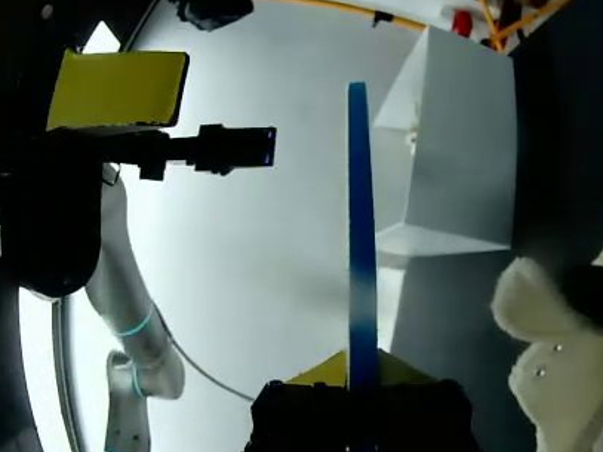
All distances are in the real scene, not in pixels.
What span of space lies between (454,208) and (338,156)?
134.1 centimetres

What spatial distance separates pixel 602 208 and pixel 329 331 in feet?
4.87

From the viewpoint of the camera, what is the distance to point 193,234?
5.195 feet

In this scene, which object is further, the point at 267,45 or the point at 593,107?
the point at 267,45

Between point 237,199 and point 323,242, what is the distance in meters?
0.49

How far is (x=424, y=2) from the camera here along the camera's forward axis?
1.60 m

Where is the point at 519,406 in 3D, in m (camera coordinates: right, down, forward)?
(0.210, 0.184, 0.219)

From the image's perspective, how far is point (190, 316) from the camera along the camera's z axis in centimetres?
155.3

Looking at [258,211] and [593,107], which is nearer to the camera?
[593,107]

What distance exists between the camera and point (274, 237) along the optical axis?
158.0cm

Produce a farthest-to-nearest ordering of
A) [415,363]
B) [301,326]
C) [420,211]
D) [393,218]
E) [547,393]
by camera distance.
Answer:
[301,326] → [393,218] → [415,363] → [420,211] → [547,393]

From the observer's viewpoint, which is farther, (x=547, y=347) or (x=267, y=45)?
(x=267, y=45)

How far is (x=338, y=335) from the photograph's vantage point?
1540 mm

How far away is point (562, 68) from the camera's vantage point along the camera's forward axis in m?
0.23

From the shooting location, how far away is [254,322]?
1549 mm

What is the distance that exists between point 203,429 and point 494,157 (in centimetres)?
191.0

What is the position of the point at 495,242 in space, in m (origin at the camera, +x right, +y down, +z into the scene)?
(0.220, 0.017, 0.309)

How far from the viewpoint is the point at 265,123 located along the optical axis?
1.63m

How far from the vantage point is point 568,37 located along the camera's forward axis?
8.30 inches

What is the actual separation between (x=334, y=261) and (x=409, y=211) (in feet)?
4.17

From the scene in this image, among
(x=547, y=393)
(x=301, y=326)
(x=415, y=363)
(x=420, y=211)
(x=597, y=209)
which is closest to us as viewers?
(x=547, y=393)

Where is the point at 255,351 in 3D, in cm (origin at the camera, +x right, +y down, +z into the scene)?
(-25.9, 64.5, 153.7)

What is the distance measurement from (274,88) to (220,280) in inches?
42.26
